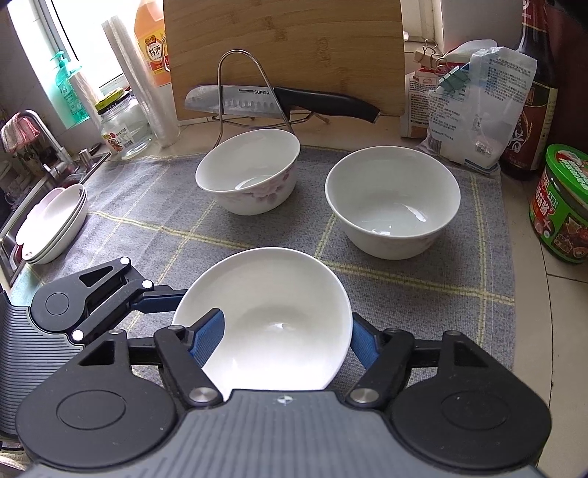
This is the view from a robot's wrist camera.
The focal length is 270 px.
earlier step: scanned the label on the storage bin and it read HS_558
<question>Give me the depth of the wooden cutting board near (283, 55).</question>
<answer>0.276 m.</answer>
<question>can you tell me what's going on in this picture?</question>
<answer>a black gripper is reaching over a kitchen counter with white bowls on a grey checked cloth, with a knife, a wooden board, a sink and some bottles and packets around them.</answer>
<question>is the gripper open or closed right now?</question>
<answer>it's open, with its fingers spread wide apart.</answer>
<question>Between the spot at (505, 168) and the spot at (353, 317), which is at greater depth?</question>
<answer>The spot at (505, 168).</answer>
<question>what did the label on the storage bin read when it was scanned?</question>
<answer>HS_558</answer>
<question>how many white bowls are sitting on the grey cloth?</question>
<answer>three bowls</answer>
